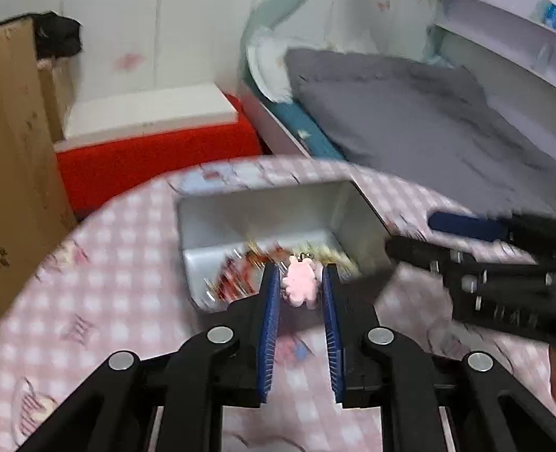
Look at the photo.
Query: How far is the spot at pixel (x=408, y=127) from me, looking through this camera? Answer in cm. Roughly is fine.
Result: Roughly 96 cm from the viewpoint.
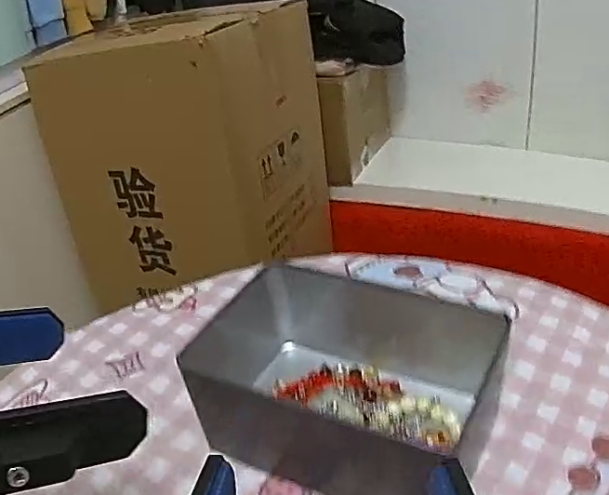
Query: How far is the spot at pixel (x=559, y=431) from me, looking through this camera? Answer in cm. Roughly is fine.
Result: Roughly 28 cm from the viewpoint.
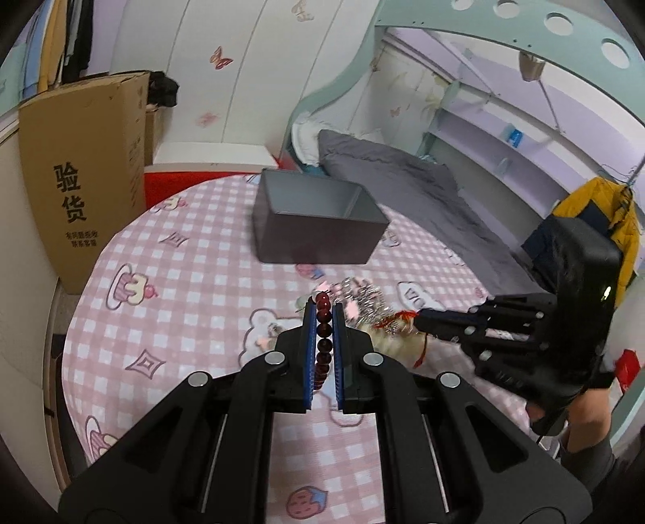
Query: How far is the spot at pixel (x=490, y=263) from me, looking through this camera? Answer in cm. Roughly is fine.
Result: Roughly 93 cm from the viewpoint.
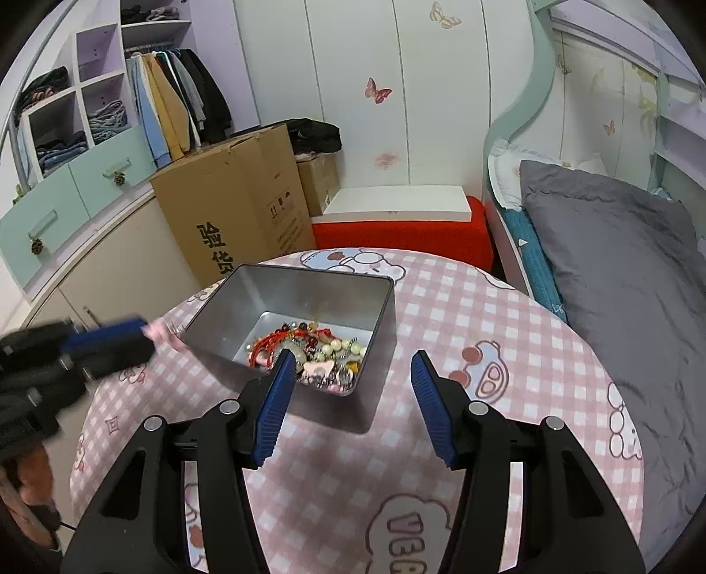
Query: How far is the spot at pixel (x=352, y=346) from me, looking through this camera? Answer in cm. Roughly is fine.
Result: Roughly 22 cm from the viewpoint.
